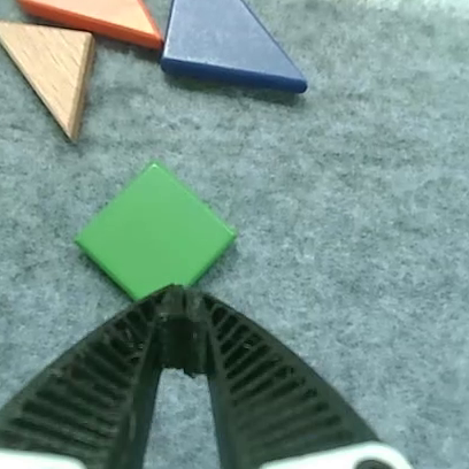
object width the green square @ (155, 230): 35 millimeters.
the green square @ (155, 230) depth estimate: 157 millimeters.
